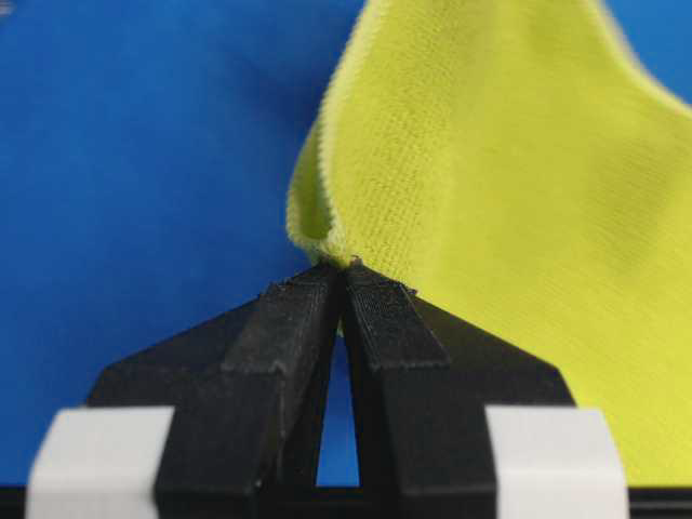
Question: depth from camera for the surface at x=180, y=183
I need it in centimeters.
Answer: 23.1 cm from the camera.

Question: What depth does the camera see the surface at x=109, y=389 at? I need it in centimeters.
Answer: Its depth is about 7.5 cm.

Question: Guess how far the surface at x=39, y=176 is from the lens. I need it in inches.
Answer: Somewhere near 9.1 in.

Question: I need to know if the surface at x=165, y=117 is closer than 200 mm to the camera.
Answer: no

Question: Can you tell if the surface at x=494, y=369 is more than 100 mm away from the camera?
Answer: no

